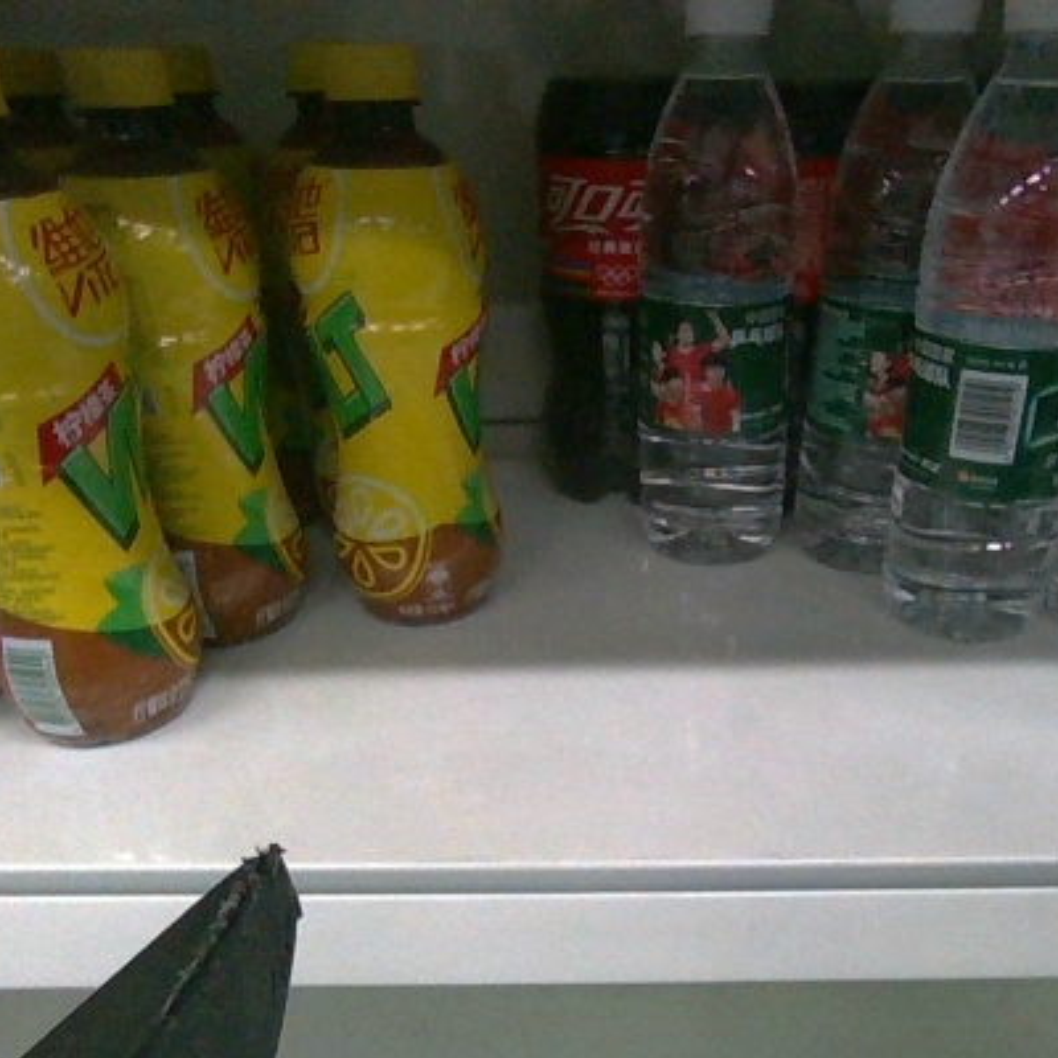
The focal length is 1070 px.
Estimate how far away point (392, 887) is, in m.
0.31
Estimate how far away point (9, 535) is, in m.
0.31
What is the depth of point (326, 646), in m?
0.41
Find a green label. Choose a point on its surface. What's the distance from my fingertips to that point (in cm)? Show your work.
Where the fingertips would meet: pixel (718, 901), depth ≈ 10.0 cm
Green label: pixel (990, 411), depth ≈ 36.7 cm
Forward = object depth - fingertip depth = 36.7 - 10.0 = 26.7 cm
Right of the fingertips ≈ 11.8 cm
Down from the fingertips ≈ -11.0 cm
Total distance = √(forward² + right² + down²) = √(26.7² + 11.8² + (-11.0)²) = 31.2 cm
